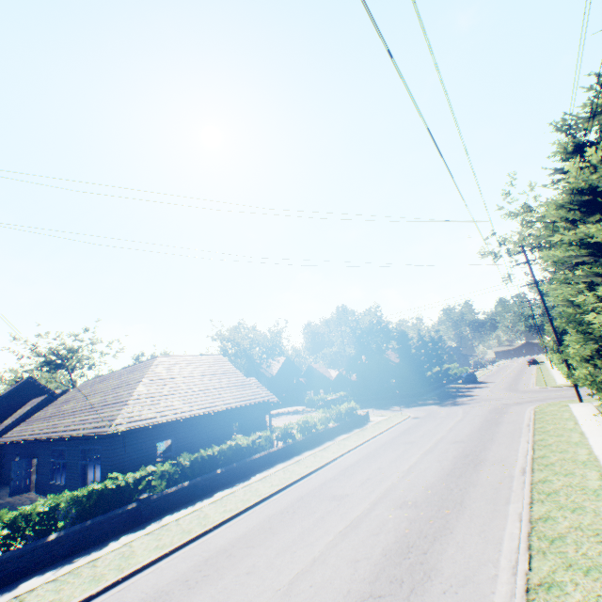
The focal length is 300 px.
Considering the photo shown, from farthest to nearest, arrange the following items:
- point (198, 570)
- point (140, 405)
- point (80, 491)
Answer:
point (140, 405) → point (80, 491) → point (198, 570)

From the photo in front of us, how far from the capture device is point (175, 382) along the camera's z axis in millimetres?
19906

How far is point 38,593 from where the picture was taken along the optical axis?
7910mm

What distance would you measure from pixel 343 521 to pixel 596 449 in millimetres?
10397

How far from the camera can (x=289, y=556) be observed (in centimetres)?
790

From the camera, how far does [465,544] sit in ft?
23.7

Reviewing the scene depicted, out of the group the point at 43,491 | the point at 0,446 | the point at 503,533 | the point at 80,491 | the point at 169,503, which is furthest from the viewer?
the point at 0,446

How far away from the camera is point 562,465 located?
10625mm

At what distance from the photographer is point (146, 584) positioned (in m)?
7.70

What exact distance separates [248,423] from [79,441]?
9.57 m

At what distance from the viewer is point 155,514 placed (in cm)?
1211

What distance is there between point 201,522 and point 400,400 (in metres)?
33.9

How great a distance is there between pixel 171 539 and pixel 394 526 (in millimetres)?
7095

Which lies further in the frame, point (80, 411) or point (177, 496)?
point (80, 411)

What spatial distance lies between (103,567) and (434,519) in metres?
9.58

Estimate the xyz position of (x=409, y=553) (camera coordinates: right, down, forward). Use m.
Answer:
(2.60, 6.04, 7.20)

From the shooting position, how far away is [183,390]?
63.6 feet

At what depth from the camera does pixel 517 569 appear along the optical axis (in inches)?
235

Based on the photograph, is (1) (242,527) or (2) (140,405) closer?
(1) (242,527)

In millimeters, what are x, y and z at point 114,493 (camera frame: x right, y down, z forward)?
(-7332, 7554, 11820)

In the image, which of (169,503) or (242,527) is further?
(169,503)

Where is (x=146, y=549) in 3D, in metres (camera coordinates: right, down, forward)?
(-4.80, 7.72, 9.34)

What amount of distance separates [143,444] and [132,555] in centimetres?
676
